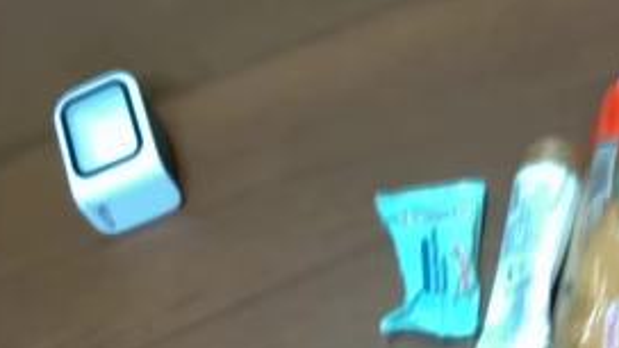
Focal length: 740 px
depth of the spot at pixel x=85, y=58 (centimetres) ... 75.4
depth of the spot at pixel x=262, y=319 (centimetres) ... 59.5
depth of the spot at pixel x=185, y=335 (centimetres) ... 61.1
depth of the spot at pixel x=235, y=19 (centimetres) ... 74.4
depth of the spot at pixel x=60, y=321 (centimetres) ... 66.3
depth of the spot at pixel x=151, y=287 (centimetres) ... 65.1
